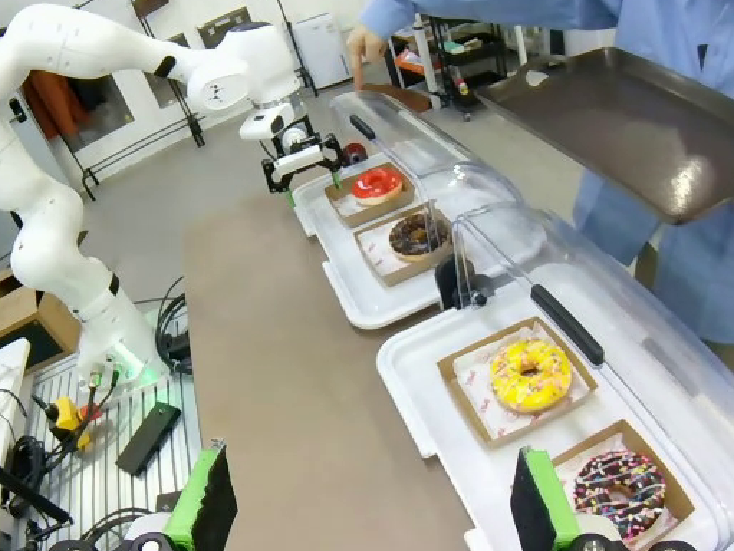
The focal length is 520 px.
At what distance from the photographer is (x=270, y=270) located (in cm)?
89.3

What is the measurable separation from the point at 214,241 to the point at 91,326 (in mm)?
303

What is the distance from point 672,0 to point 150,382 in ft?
3.514

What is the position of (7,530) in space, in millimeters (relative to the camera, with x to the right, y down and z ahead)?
(-696, 485, 748)

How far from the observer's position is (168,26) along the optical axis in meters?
3.539

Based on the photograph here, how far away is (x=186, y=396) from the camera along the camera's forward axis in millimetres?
922

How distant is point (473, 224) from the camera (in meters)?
0.558

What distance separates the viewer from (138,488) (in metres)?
0.781

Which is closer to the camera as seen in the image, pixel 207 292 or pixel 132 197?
pixel 207 292

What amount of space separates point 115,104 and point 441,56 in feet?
8.636

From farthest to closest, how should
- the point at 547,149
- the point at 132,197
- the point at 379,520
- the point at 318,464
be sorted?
the point at 132,197, the point at 547,149, the point at 318,464, the point at 379,520

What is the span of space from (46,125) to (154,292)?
87.41 inches

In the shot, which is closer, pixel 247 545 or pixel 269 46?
pixel 247 545

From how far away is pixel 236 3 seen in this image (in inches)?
142.86

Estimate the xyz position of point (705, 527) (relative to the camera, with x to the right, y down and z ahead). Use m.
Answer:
(0.323, 0.229, 0.374)

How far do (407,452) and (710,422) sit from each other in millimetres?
343

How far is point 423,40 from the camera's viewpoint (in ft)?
9.897

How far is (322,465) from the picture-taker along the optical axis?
0.579 m

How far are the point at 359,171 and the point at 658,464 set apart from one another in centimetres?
78.0

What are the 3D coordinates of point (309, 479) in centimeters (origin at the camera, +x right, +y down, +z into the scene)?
(-6.5, 23.6, 56.7)

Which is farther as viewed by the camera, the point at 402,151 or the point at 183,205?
the point at 183,205

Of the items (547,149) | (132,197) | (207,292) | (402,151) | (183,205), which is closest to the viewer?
(402,151)

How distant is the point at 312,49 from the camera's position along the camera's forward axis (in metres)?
3.921
